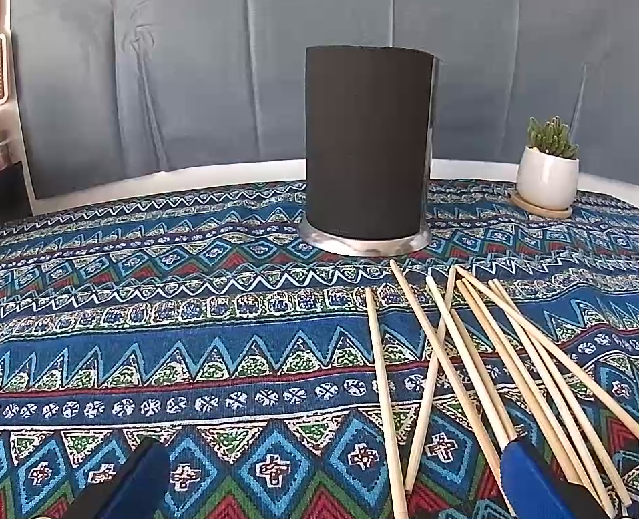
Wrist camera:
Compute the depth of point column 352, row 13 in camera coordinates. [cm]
52.2 centimetres.
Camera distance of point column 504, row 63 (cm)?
Looks like 56.8 centimetres.
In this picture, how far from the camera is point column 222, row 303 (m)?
The depth is 0.255 metres.
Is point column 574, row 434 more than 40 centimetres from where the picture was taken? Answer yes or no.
no
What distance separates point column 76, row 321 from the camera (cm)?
That's 24.0 centimetres.
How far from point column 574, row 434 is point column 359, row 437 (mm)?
Around 104 millimetres.
